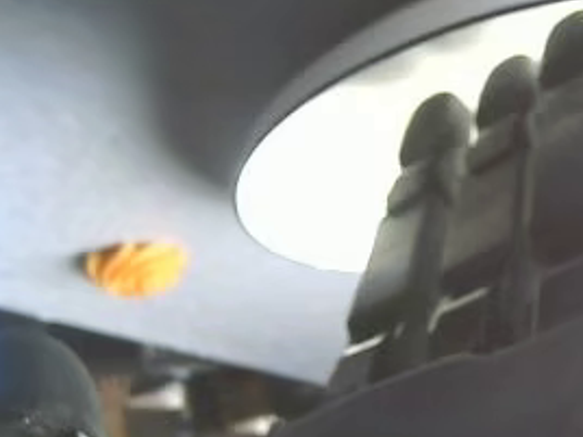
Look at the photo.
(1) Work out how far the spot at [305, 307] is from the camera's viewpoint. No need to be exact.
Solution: roughly 47 cm
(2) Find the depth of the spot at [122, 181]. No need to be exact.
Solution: roughly 27 cm
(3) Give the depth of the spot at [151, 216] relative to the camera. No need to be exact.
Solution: roughly 30 cm
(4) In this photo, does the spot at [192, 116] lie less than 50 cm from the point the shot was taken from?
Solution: yes
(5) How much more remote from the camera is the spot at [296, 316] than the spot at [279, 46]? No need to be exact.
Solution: roughly 28 cm
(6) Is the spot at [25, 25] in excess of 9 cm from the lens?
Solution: yes
